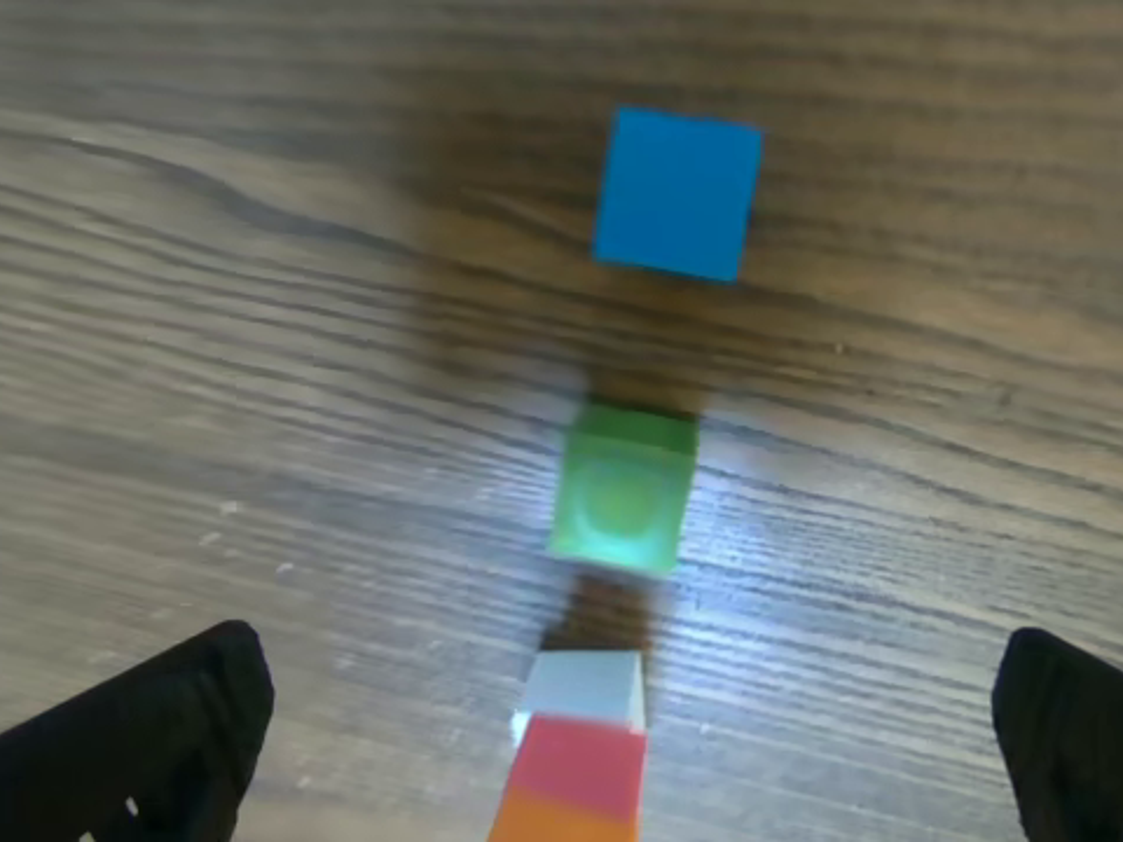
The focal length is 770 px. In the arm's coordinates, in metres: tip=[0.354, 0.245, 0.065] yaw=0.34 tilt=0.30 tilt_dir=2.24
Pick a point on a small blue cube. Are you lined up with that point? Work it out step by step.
Small blue cube: pixel (684, 160)
Spot straight below the gripper: (656, 532)
Error right in the image ≈ 0.003 m
Error up in the image ≈ 0.068 m
Image right, in the arm's axes = (cos(yaw), sin(yaw)) = (cos(0.34), sin(0.34)) = (0.943, 0.333)
Image up, in the arm's axes = (-sin(yaw), cos(yaw)) = (-0.333, 0.943)
Move = error right × image right + error up × image up = 0.003 × (0.943, 0.333) + 0.068 × (-0.333, 0.943) = (-0.020, 0.065) m
Goal = tip + move = (0.354, 0.245) + (-0.020, 0.065) = (0.334, 0.310) m
Length of the move = √((-0.020)² + 0.065²) = 0.068 m
Lined up (within 0.02 m)? 0.068 ≥ 0.02, so no
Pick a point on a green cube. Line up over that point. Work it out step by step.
Green cube: pixel (632, 447)
Spot straight below the gripper: (656, 532)
Error right in the image ≈ -0.005 m
Error up in the image ≈ 0.017 m
Image right, in the arm's axes = (cos(yaw), sin(yaw)) = (cos(0.34), sin(0.34)) = (0.943, 0.333)
Image up, in the arm's axes = (-sin(yaw), cos(yaw)) = (-0.333, 0.943)
Move = error right × image right + error up × image up = -0.005 × (0.943, 0.333) + 0.017 × (-0.333, 0.943) = (-0.010, 0.014) m
Goal = tip + move = (0.354, 0.245) + (-0.010, 0.014) = (0.344, 0.259) m
Length of the move = √((-0.010)² + 0.014²) = 0.017 m
Lined up before moving (within 0.02 m)? 0.017 < 0.02, so yes
